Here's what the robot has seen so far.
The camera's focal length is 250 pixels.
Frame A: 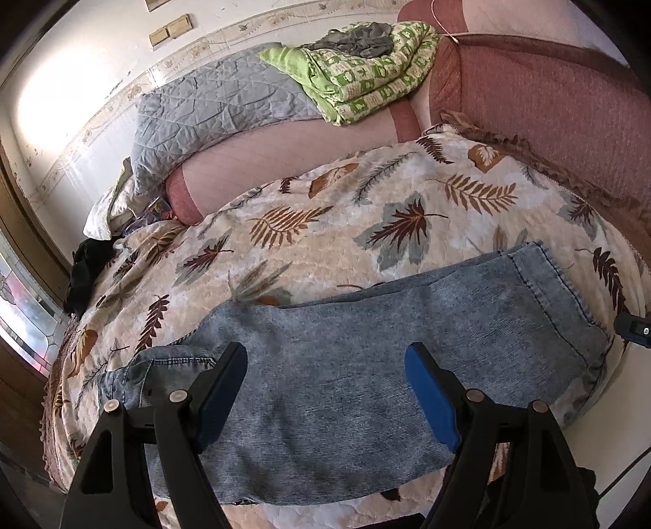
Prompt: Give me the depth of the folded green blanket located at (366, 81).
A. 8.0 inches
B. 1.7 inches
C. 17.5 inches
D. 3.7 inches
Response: C

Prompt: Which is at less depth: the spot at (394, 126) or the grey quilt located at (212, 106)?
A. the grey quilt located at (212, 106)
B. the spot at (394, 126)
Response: A

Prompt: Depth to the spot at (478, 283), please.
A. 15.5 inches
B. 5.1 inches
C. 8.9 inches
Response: C

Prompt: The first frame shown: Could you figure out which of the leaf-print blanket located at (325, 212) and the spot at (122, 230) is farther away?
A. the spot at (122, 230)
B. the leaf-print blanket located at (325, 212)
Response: A

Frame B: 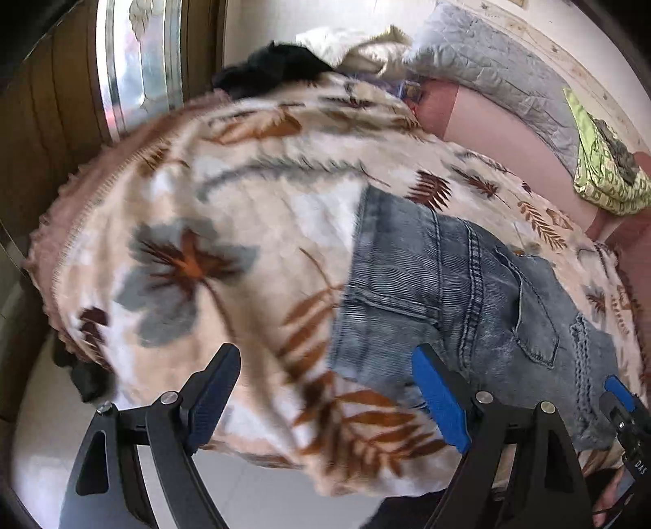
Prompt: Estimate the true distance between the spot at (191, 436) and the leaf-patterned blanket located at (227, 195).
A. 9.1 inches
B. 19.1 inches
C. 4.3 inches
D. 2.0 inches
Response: A

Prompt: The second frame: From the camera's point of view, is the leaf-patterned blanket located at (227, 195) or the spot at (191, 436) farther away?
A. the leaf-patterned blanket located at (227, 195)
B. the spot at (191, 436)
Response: A

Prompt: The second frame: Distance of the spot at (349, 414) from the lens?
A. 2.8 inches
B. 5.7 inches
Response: B

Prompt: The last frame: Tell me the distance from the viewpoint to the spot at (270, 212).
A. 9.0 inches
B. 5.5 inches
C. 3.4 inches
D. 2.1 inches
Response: A

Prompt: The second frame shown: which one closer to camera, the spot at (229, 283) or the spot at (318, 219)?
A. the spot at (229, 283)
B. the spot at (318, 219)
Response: A

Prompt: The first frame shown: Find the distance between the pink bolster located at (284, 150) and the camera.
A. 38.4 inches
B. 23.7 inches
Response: B

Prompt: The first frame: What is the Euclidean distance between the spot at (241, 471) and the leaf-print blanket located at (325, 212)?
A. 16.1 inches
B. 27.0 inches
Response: A

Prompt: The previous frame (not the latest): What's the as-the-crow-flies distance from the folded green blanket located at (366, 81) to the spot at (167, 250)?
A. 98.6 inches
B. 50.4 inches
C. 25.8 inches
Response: C

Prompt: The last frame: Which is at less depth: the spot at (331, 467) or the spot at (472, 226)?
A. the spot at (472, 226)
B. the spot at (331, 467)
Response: B

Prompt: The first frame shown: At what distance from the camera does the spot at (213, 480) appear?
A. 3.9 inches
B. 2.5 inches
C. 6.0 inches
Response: C

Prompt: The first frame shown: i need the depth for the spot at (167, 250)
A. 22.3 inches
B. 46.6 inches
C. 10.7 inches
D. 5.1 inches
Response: A

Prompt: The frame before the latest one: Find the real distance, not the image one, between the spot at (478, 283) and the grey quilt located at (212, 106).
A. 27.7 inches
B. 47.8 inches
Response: A

